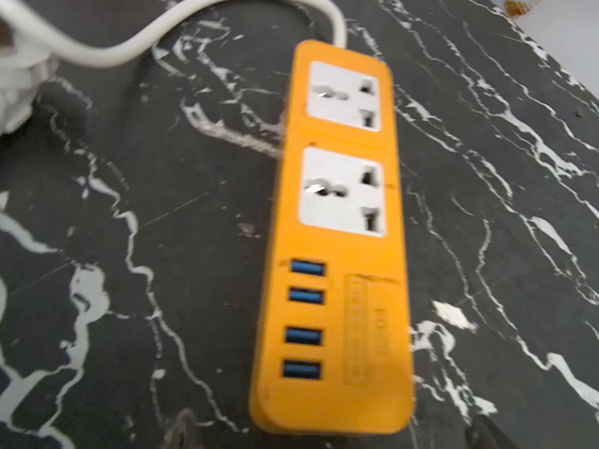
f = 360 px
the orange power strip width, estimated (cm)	4.9
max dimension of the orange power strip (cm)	15.5
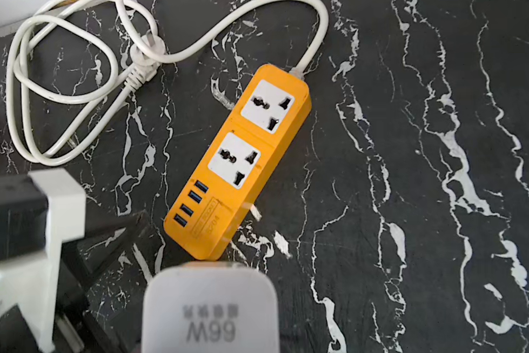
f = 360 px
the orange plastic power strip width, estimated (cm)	5.4
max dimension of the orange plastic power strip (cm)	15.9
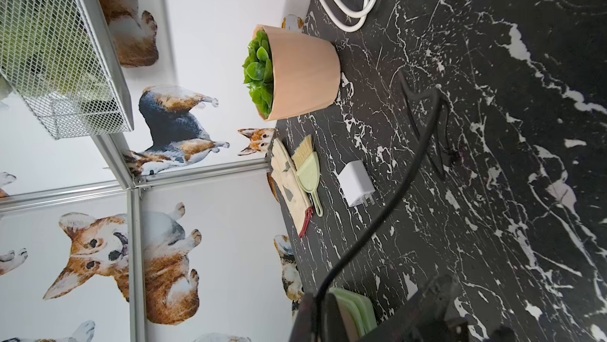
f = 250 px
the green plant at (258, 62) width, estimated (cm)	4.1
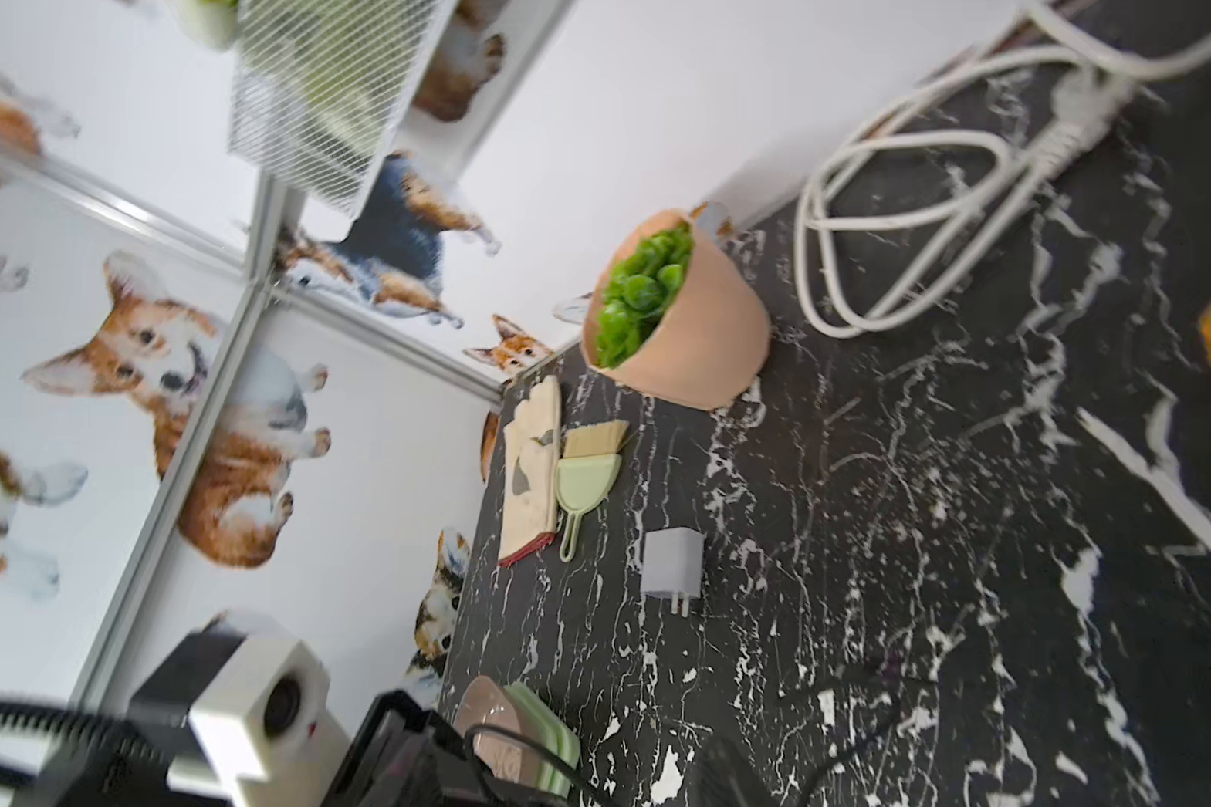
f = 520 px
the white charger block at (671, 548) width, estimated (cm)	5.2
